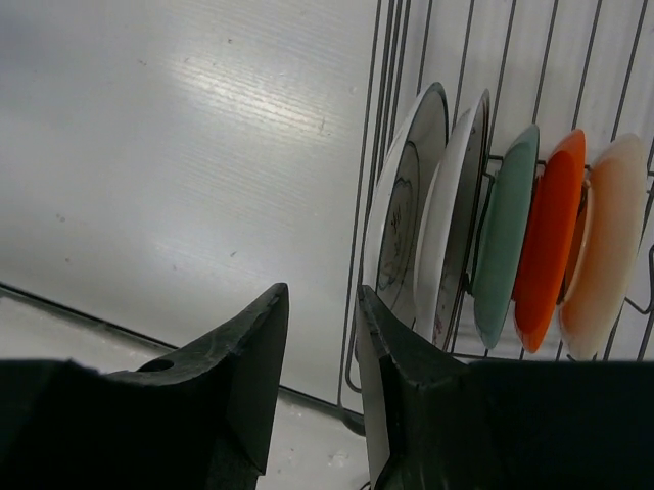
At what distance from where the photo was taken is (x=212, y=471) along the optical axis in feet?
0.232

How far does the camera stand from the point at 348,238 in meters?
0.350

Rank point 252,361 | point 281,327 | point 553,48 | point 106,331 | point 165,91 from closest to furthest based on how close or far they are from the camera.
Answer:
point 252,361
point 281,327
point 553,48
point 165,91
point 106,331

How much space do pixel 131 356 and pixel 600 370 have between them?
0.426m

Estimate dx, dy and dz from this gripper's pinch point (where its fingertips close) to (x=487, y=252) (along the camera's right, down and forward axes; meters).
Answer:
(0.093, -0.013, 0.081)

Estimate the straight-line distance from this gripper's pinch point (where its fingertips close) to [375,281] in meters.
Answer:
0.041

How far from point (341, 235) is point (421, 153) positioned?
14.1 centimetres

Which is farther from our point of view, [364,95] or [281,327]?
[364,95]

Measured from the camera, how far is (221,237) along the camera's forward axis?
35.8 centimetres

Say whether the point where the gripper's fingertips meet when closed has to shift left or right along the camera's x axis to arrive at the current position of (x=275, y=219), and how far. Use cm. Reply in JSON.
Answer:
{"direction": "left", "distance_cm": 4.7}

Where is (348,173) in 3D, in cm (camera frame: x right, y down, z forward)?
(1.1, -5.8, 33.9)

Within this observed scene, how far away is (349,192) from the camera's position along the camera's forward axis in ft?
1.122

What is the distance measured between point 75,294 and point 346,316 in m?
0.261

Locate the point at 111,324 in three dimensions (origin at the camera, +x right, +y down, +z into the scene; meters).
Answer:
(-0.217, 0.080, 0.385)

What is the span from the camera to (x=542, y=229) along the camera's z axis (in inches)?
8.55

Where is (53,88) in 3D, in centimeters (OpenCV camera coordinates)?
(-24.2, -13.2, 34.0)

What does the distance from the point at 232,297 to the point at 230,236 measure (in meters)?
0.058

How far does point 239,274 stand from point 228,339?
0.280m

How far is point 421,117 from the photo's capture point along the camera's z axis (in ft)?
0.686

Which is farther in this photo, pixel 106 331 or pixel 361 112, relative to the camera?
pixel 106 331

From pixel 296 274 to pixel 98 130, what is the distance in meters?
0.213

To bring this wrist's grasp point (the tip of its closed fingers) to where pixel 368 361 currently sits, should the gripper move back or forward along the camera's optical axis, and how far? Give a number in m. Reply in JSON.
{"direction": "back", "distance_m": 0.054}

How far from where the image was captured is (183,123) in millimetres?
339

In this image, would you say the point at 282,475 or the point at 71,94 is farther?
the point at 282,475

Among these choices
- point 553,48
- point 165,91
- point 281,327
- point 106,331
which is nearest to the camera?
point 281,327

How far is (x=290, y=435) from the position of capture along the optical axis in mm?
392

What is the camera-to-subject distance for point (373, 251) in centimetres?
18.4
